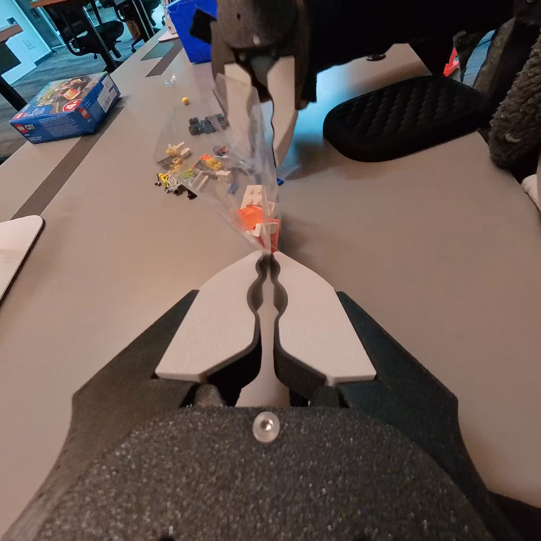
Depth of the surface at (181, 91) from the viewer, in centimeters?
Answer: ~48.1 centimeters
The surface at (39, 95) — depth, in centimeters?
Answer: ~45.3 centimeters
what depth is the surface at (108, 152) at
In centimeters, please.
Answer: ~38.3 centimeters
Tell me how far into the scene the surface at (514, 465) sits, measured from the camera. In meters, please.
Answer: ~0.119 meters
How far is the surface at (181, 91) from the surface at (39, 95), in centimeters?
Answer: ~27.5 centimeters
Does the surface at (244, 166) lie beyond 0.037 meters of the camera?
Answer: yes
